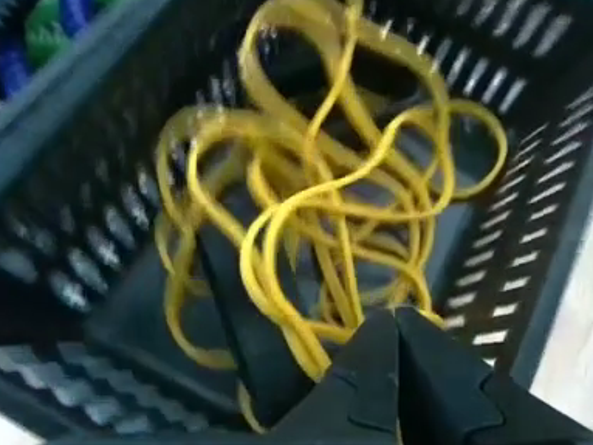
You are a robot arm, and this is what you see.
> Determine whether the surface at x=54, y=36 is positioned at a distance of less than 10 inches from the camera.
yep
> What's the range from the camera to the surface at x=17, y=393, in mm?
around 99 millimeters
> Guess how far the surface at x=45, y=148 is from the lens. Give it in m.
around 0.12 meters
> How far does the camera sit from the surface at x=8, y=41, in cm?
around 16 centimeters
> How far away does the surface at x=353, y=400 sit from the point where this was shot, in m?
around 0.06 meters
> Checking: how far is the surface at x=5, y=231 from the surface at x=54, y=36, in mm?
around 84 millimeters
